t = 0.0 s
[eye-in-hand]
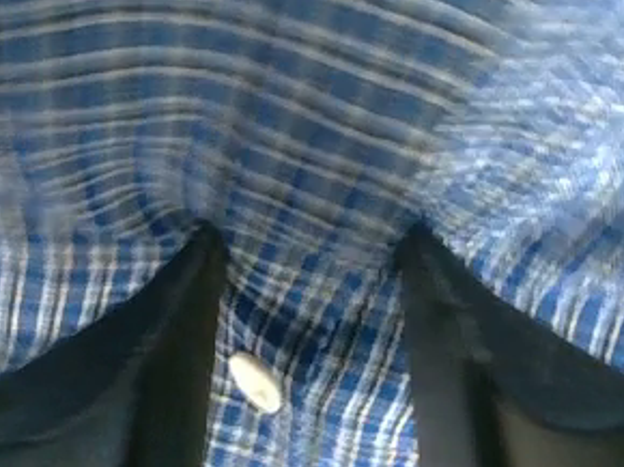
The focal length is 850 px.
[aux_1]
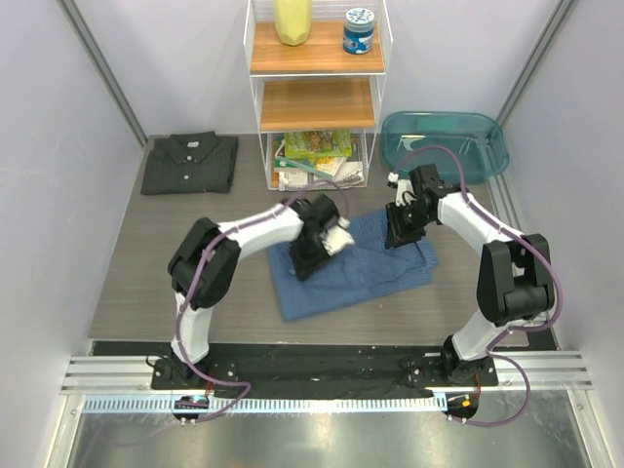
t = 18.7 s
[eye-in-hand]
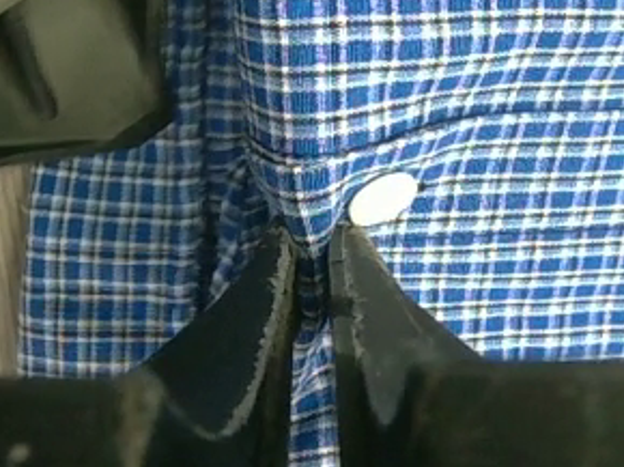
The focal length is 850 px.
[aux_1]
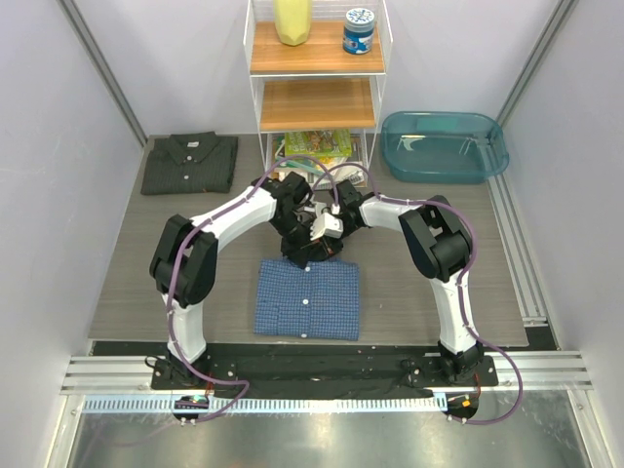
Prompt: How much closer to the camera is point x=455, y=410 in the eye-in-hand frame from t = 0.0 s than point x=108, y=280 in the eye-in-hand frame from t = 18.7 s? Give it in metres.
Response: 0.097

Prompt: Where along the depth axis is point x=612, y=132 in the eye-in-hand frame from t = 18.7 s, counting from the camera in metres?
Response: 0.163

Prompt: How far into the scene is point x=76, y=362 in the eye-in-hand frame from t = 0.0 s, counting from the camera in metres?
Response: 0.089

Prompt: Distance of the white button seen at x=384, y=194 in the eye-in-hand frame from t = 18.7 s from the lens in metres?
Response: 0.155

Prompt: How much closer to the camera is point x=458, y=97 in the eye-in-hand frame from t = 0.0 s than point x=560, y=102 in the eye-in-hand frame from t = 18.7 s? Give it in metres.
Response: 0.025

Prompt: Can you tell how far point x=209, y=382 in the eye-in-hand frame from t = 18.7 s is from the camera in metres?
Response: 0.083

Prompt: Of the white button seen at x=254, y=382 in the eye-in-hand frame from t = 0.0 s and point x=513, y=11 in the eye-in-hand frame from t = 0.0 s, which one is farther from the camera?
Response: white button seen at x=254, y=382 in the eye-in-hand frame from t = 0.0 s

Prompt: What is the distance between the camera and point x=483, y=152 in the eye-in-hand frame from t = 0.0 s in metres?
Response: 0.142

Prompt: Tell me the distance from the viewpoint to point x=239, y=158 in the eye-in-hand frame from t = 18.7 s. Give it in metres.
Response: 0.172

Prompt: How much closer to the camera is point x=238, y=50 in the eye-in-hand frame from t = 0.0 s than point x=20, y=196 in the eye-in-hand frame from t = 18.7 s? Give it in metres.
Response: 0.069

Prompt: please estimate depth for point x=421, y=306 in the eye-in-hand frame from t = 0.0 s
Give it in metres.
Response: 0.120

